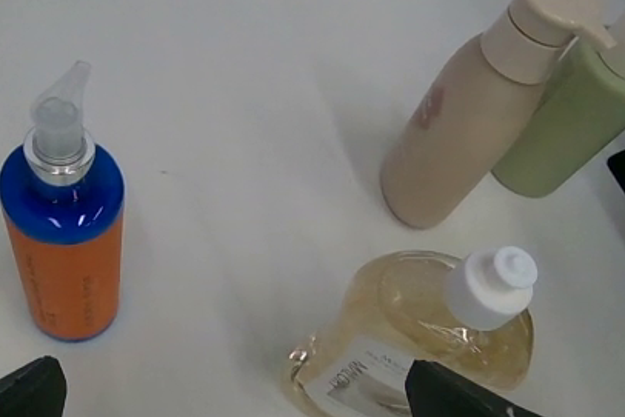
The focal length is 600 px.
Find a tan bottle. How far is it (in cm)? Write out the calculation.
Pixel: (477, 108)
Edges: (451, 58), (523, 128)
Size in the image = √((523 − 451)² + (128 − 58)²) = 100 px
Real size ≈ 6.3 cm
Distance from the camera = focal length × real size / size in the image = 600 × 6.3 / 100 = 37.8 cm
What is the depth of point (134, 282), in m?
0.399
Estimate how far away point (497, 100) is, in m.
0.358
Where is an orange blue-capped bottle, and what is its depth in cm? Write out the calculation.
Pixel: (60, 185)
Edges: (5, 220), (124, 190)
Size in the image = √((124 − 5)² + (220 − 190)²) = 123 px
Real size ≈ 5.4 cm
Distance from the camera = focal length × real size / size in the image = 600 × 5.4 / 123 = 26.3 cm
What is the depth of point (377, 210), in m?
0.467
